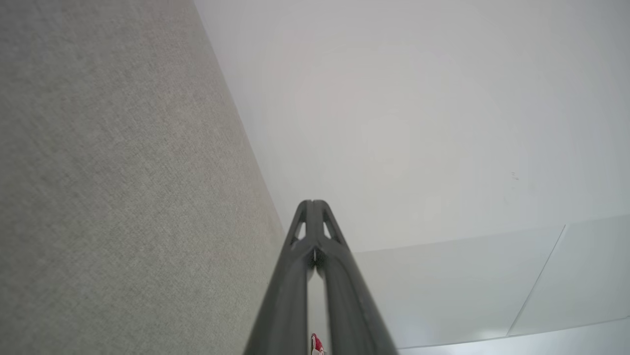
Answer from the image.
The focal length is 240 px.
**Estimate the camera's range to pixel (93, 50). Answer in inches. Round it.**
6 in

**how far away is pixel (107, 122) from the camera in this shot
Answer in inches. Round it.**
6 in

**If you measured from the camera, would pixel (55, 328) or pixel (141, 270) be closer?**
pixel (55, 328)

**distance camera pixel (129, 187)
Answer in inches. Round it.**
7 in

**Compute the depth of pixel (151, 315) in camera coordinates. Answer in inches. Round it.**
7 in

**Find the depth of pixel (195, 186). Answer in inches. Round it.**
9 in

